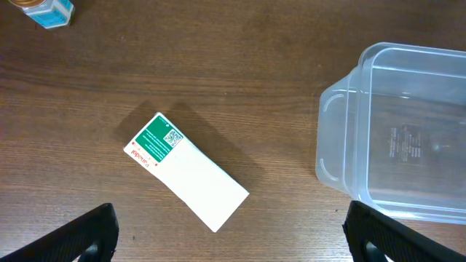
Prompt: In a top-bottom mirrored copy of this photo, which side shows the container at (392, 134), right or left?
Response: right

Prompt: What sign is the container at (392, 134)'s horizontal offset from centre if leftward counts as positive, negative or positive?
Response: negative

